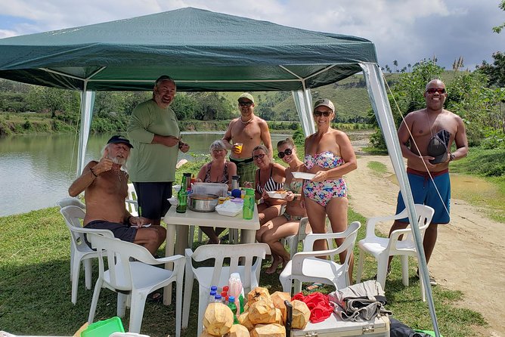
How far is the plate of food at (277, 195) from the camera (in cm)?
336.3
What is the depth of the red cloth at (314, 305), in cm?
193.2
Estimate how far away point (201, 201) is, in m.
2.920
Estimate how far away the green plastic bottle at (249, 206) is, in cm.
278.7
